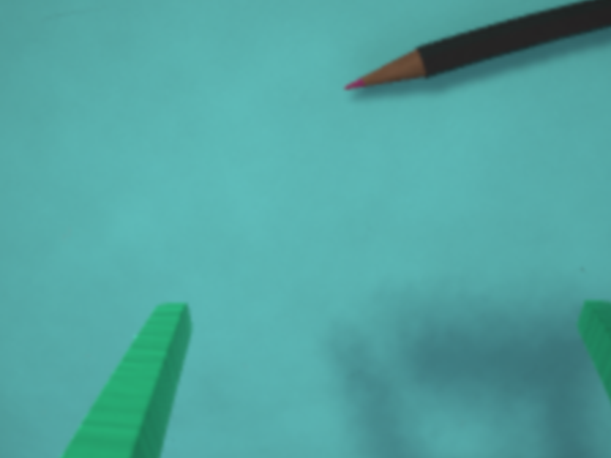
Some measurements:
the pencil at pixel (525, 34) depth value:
11.6 cm.
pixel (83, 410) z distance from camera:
21.3 cm.
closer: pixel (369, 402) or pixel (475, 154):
Pixel (475, 154).
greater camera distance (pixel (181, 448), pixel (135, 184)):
Pixel (181, 448).
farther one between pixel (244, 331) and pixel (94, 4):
Pixel (244, 331).
